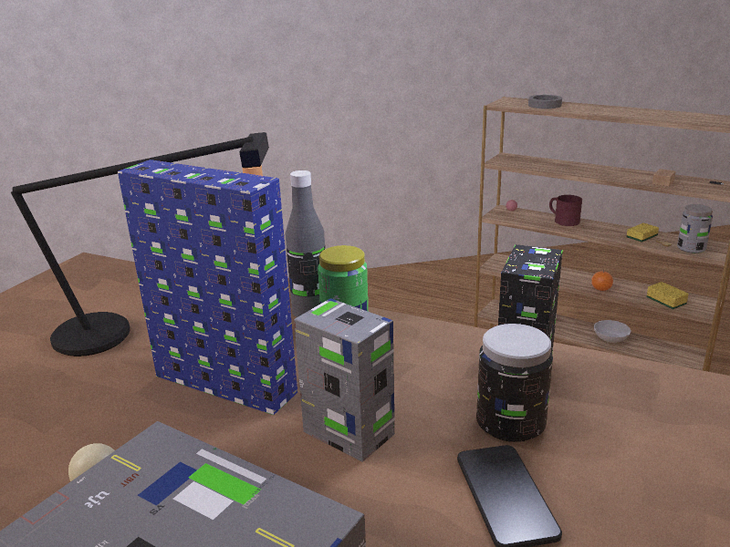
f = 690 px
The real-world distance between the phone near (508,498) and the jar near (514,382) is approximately 4.9 inches.
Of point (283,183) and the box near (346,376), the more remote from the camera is point (283,183).
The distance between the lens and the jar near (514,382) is 30.4 inches.
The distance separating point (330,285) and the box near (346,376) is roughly 10.4 inches.
